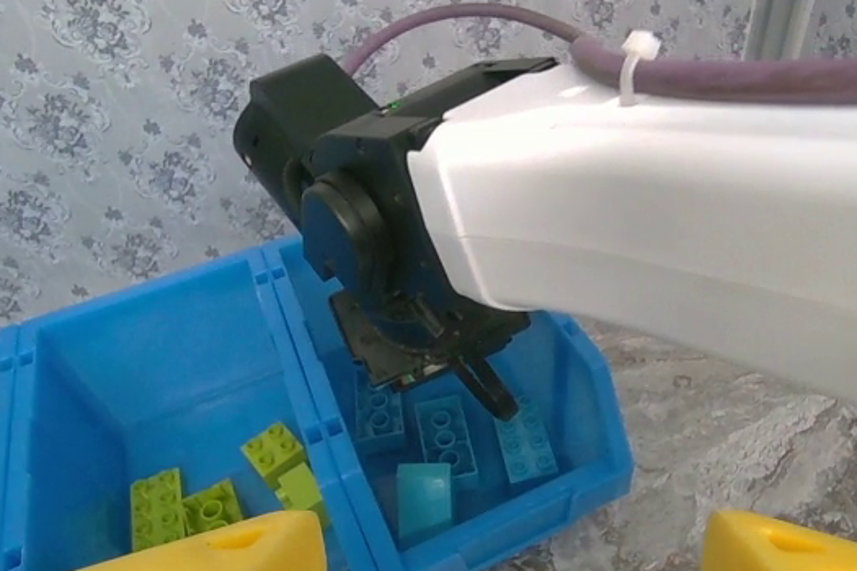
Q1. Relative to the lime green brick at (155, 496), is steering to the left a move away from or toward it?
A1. toward

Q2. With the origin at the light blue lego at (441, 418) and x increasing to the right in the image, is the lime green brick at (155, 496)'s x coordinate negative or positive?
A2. negative

